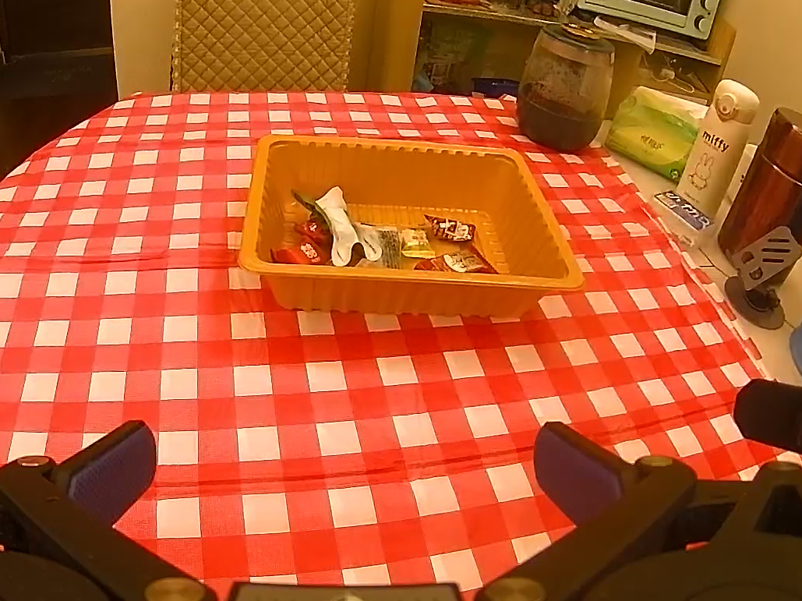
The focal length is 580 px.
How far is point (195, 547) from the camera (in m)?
0.317
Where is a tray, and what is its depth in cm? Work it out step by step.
Location: (408, 291)
Endpoints: (244, 218), (567, 236)
Size in the image = √((567 - 244)² + (236 - 218)²) = 324 px
Physical size ≈ 27.7 cm
Depth = focal length · physical size / size in the image = 580 · 27.7 / 324 = 49.6 cm
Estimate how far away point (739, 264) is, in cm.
53.9
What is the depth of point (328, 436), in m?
0.390
